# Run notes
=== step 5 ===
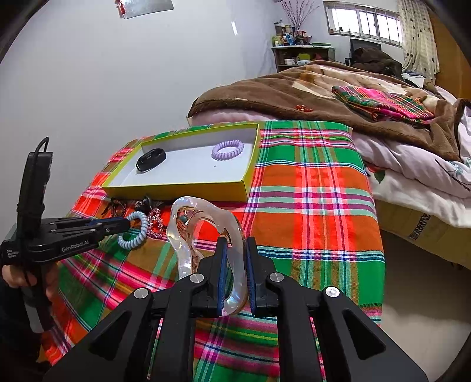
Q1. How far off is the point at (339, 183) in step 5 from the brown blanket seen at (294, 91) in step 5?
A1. approx 48.5 centimeters

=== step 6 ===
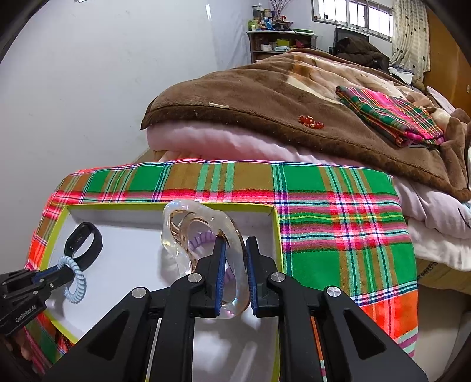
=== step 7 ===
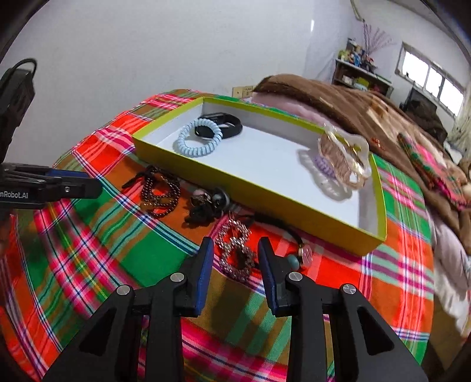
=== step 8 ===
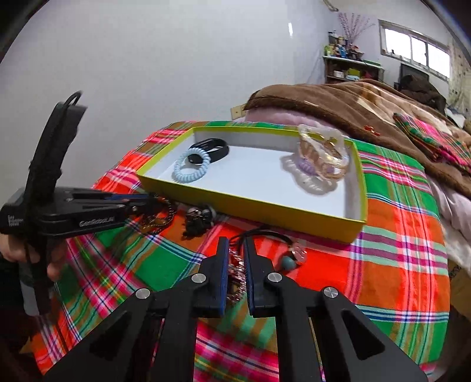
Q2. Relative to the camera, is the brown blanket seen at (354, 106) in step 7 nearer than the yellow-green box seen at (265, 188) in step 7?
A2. no

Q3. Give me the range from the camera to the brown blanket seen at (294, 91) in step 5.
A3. I'd say 52.6 centimeters.

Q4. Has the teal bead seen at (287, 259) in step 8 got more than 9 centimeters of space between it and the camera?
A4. yes

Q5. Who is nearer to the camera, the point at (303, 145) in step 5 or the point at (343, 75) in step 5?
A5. The closer one is the point at (303, 145) in step 5.

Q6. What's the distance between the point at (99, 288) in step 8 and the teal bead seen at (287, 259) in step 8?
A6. That's roughly 19.8 centimeters.

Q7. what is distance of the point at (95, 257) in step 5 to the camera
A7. Depth: 20.6 centimeters.

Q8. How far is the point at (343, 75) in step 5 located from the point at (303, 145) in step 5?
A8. Straight line: 85.8 centimeters.

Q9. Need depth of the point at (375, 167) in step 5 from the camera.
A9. I'd estimate 34.1 centimeters.

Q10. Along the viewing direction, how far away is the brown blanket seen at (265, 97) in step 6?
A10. It's about 33.7 centimeters away.

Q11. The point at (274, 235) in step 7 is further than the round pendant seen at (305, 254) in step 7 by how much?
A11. By about 2.4 centimeters.

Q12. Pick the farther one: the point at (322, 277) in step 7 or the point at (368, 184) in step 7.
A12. The point at (368, 184) in step 7 is further away.

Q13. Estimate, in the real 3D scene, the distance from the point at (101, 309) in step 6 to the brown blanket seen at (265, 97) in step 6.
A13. Around 44.0 centimeters.

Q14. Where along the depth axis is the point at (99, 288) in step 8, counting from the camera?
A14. It's 14.0 centimeters away.

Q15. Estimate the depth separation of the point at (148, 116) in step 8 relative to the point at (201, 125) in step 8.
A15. Estimated 41.8 centimeters.

